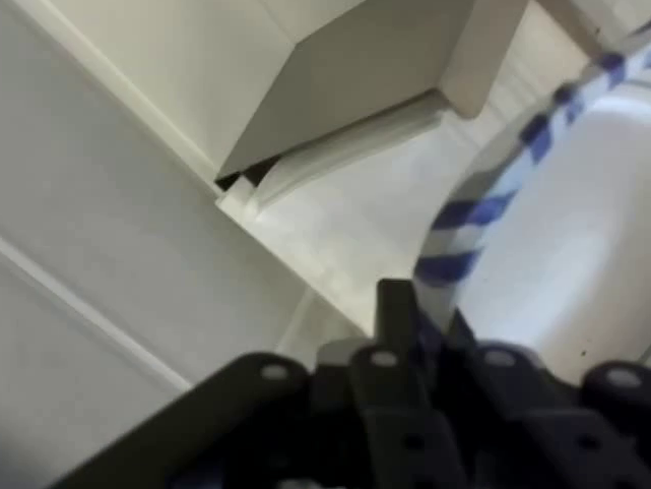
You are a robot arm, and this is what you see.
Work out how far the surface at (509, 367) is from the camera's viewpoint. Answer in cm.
By my estimate, the surface at (509, 367) is 12.8 cm from the camera.

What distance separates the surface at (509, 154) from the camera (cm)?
The distance between the lens and the surface at (509, 154) is 13.5 cm.

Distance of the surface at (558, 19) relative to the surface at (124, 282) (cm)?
Measured in 3D, the distance from the surface at (124, 282) to the surface at (558, 19) is 29.2 cm.

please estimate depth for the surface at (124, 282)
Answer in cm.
The camera is separated from the surface at (124, 282) by 46.9 cm.

